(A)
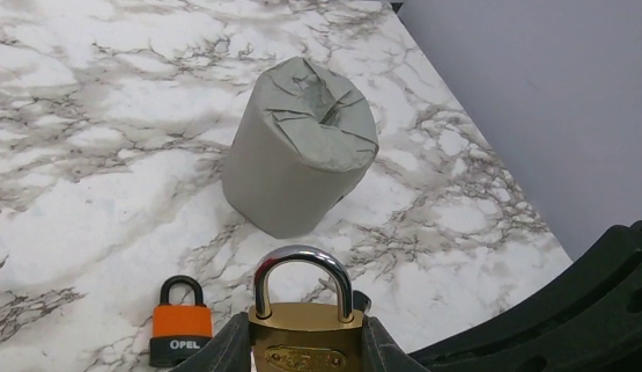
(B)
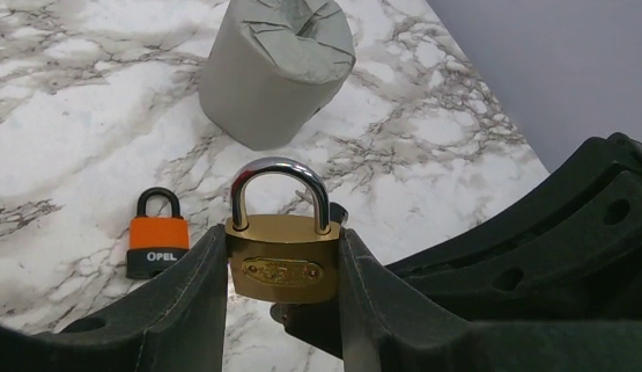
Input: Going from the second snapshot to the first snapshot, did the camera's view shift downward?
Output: No.
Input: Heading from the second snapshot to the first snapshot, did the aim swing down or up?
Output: Up.
